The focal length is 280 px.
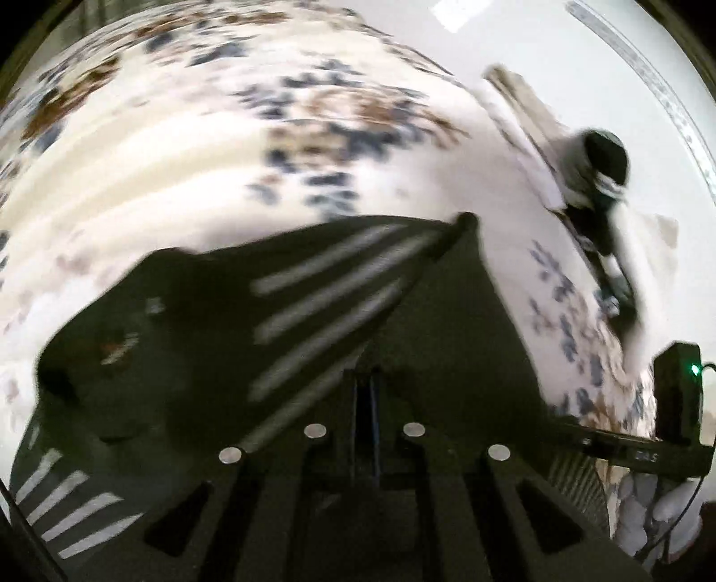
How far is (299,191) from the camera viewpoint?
170mm

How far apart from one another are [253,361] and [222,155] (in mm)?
151

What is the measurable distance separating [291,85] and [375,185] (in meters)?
0.156

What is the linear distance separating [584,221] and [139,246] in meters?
0.466

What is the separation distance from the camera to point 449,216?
8.09 inches

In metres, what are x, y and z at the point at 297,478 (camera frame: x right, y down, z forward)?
(-0.016, 0.045, 0.060)

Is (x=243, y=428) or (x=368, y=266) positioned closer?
(x=243, y=428)

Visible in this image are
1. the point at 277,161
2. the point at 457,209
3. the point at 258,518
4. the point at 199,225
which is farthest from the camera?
the point at 457,209

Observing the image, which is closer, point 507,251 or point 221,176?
point 221,176

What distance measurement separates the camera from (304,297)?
13.7cm

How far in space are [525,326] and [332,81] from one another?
31.2 centimetres

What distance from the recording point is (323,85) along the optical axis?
219 mm

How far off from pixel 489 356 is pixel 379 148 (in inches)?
7.17

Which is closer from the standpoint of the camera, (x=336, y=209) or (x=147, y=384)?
(x=147, y=384)

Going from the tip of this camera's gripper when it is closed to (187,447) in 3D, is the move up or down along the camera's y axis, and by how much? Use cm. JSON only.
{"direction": "down", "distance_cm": 3.2}

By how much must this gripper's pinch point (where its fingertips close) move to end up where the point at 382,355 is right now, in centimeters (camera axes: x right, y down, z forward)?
(1.2, -0.9, 0.3)

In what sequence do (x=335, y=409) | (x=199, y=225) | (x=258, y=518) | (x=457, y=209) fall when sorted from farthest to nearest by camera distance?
(x=457, y=209) → (x=199, y=225) → (x=335, y=409) → (x=258, y=518)

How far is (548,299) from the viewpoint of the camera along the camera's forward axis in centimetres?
22.6

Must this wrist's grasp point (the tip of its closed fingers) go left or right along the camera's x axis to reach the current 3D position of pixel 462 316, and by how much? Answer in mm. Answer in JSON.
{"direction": "right", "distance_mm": 63}

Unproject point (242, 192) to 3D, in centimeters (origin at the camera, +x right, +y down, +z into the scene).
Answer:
(-7.7, -7.3, 15.7)

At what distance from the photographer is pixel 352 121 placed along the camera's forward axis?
0.208 meters

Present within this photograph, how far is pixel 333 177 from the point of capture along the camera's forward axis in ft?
0.593

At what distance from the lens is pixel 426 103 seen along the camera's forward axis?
0.260 m

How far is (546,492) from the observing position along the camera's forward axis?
0.048 metres

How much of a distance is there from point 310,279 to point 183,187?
0.115 meters

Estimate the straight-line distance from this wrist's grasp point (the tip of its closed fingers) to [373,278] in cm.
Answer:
5.5

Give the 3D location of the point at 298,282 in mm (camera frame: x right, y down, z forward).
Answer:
(-32, -11, 138)
